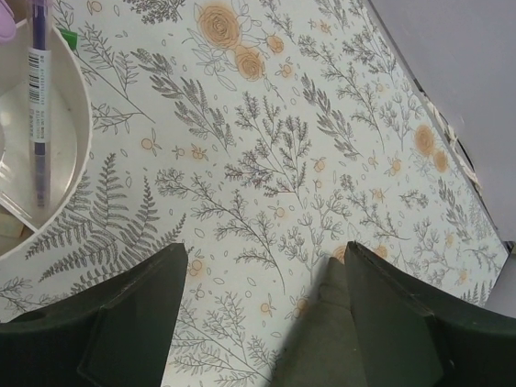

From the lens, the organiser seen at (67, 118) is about 19.5 centimetres away.
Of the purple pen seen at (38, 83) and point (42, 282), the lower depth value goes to the purple pen seen at (38, 83).
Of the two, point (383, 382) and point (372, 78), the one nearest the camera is point (383, 382).
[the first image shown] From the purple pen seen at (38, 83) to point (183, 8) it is 17.2 centimetres.
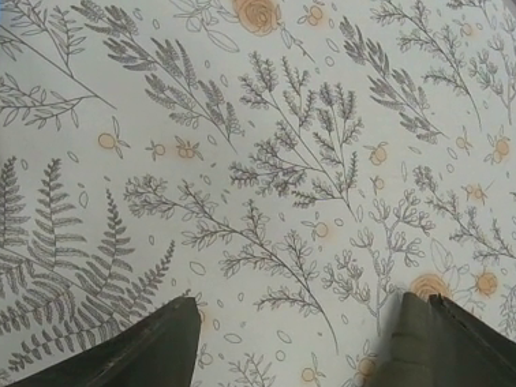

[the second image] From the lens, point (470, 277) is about 37.3 centimetres away.
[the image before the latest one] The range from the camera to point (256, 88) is 33.9 centimetres.
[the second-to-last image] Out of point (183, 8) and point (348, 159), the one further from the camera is point (348, 159).
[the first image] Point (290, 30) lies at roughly 36.2 centimetres from the camera.
